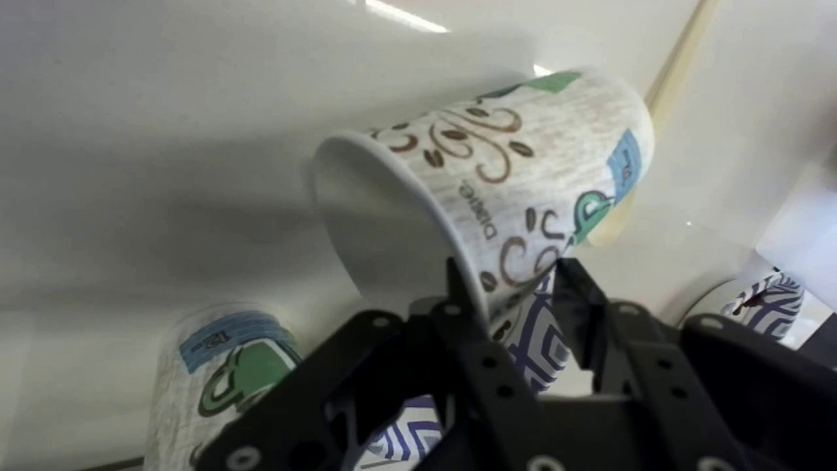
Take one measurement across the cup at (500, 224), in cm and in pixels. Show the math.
Real size ≈ 7.0 cm
Edges: (467, 101), (521, 299)
Apparent size = √((521 - 467)² + (299 - 101)²) = 205 px
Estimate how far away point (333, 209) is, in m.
0.190
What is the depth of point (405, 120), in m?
0.202
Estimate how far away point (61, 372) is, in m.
0.198
